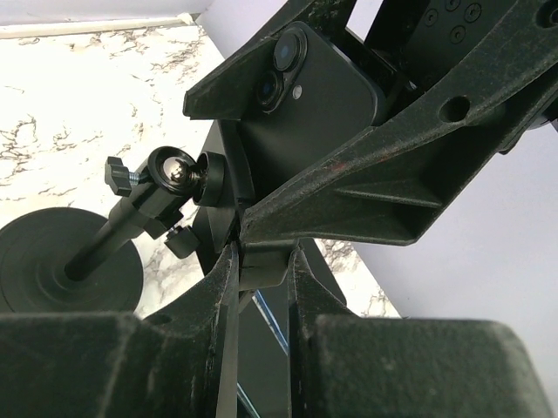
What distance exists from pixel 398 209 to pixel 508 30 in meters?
0.074

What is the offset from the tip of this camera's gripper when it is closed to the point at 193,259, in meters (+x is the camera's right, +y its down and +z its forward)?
(-0.085, 0.029, 0.206)

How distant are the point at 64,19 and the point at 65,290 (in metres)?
0.288

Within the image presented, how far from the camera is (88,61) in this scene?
354mm

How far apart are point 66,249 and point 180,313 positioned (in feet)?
0.750

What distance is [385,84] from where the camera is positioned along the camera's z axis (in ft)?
0.510

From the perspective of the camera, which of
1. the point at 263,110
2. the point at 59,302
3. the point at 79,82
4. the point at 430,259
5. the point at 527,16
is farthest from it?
the point at 430,259

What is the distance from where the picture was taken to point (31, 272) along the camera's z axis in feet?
0.779

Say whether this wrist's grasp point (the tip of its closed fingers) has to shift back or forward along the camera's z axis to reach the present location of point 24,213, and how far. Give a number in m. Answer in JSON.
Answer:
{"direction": "forward", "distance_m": 0.113}

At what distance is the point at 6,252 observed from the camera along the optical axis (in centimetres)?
23.4

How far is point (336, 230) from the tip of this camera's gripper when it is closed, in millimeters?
33

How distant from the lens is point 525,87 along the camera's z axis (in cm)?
10.4

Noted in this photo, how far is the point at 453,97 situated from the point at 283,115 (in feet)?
0.226

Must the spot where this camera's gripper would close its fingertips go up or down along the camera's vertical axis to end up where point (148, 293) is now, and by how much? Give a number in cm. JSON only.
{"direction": "down", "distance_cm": 5.4}

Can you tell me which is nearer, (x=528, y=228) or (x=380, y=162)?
(x=380, y=162)

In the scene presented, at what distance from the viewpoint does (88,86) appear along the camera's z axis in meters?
0.343

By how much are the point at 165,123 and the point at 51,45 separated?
0.127 metres

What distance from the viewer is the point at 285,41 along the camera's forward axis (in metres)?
0.145

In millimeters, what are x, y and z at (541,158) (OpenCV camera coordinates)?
(347, -72, 449)

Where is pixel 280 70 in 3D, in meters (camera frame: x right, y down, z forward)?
(0.000, -0.063, 0.151)

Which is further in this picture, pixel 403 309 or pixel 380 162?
pixel 403 309

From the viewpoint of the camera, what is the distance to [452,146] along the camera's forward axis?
0.127 m

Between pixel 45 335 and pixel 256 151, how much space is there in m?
0.134

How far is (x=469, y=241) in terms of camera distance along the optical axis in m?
0.545

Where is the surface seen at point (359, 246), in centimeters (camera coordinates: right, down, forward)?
(14.4, 6.2, 62.8)

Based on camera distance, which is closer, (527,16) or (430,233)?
(527,16)

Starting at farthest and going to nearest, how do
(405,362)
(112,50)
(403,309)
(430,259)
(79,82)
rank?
(403,309) → (430,259) → (112,50) → (79,82) → (405,362)
